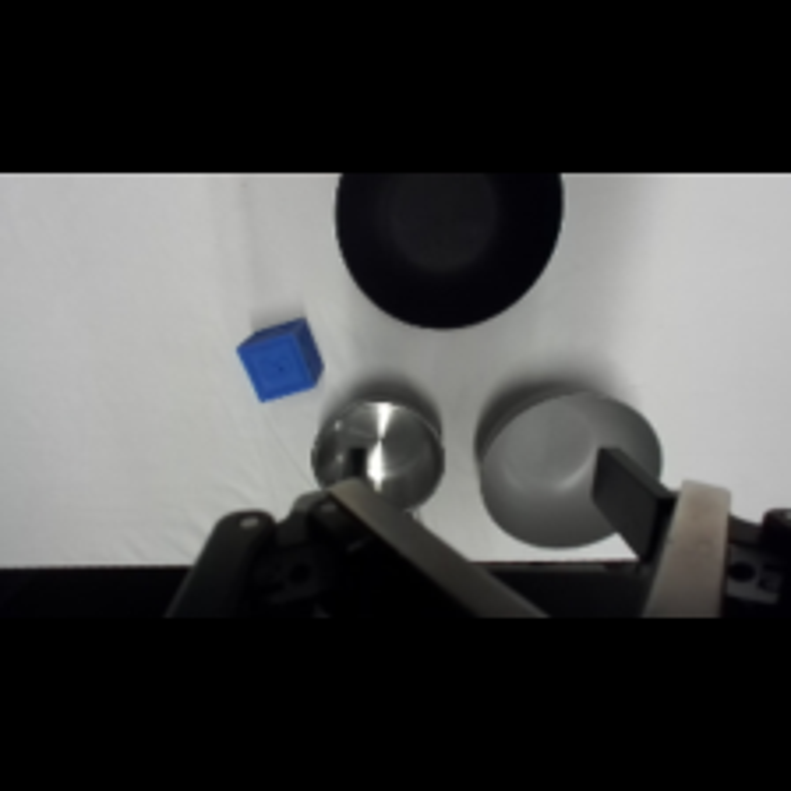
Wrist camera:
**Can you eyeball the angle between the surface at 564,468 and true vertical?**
85°.

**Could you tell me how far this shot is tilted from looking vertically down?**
21°.

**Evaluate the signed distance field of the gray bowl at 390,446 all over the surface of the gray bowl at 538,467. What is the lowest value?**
35 millimetres.

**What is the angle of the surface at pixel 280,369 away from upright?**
88°.

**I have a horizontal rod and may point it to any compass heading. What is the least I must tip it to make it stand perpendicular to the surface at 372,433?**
88°.

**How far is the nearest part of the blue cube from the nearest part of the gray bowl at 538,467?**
174 millimetres.

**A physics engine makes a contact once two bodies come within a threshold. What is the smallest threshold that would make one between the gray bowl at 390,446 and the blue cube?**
56 millimetres.

